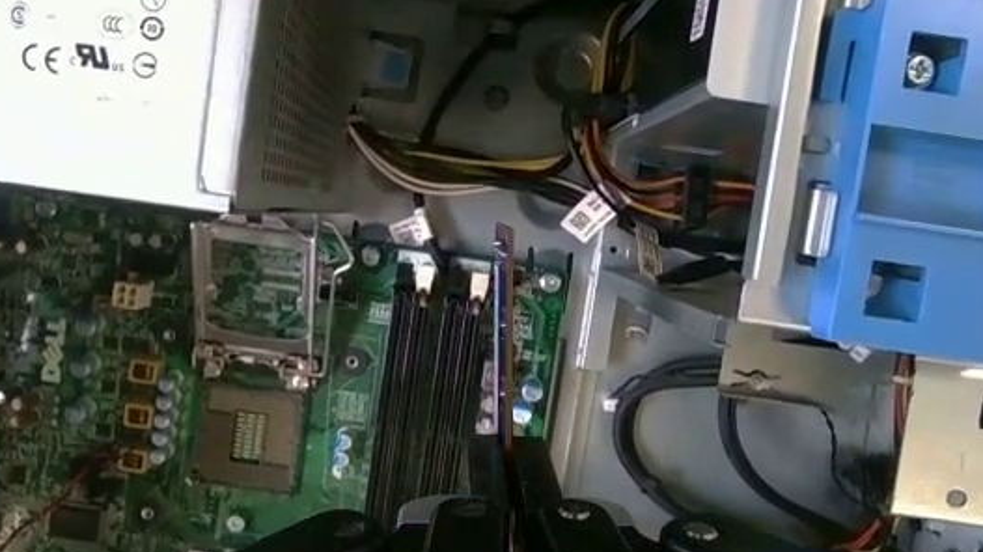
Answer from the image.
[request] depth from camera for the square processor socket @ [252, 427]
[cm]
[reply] I'd estimate 30.0cm.
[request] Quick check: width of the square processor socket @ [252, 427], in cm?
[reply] It's about 4.1cm across.
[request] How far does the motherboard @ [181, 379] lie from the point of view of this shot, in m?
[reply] It's about 0.298m away.
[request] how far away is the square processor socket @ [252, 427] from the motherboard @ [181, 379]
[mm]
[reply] Somewhere around 35mm.
